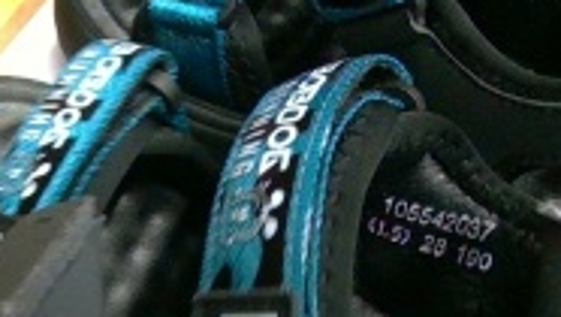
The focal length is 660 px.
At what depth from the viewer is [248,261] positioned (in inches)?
3.81

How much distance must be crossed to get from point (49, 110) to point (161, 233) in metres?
0.033

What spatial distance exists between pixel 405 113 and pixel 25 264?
71 millimetres

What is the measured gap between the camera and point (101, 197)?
0.397 feet

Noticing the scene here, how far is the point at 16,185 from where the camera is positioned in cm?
11.7

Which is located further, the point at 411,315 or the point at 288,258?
the point at 411,315

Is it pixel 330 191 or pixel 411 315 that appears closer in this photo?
pixel 330 191

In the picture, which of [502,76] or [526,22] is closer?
[502,76]

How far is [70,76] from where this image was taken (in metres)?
0.133

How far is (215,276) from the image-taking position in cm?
9.9

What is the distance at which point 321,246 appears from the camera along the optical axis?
0.096 m

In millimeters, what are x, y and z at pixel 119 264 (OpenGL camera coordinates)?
(-31, -20, -123)

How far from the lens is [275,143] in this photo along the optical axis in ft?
0.342

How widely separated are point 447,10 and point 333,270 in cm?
6.7

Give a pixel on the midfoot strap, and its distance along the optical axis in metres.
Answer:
(275, 273), 0.094 metres

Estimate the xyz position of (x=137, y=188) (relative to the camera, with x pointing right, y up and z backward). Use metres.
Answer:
(-0.029, -0.006, -0.133)

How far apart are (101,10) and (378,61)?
94mm

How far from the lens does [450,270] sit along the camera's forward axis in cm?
12.0
